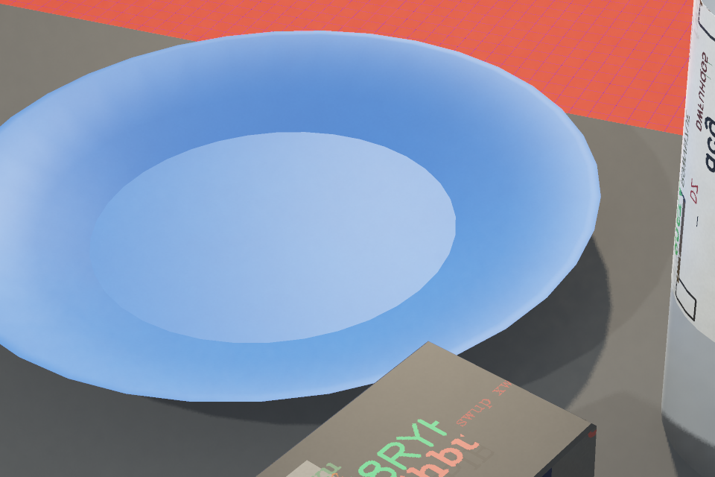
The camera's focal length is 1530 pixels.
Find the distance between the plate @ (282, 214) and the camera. 45 cm
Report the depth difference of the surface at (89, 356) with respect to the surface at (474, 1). -202 cm
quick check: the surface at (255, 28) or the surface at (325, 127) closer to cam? The surface at (325, 127)
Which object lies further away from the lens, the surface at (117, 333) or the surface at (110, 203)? The surface at (110, 203)
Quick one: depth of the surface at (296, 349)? 39 cm
